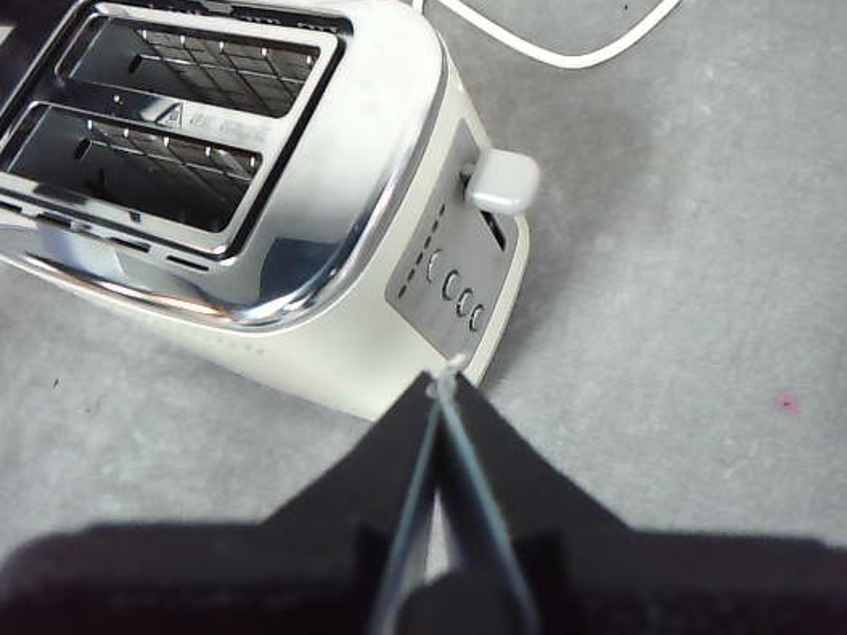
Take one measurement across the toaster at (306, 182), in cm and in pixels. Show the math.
Physical span ≈ 26.8 cm
Endpoints: (35, 51), (519, 285)
Apparent span = sqrt((519 - 35)^2 + (285 - 51)^2) = 538 px
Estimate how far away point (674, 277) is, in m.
0.403
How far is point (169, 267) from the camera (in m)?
0.273
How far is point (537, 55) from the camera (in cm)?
49.3
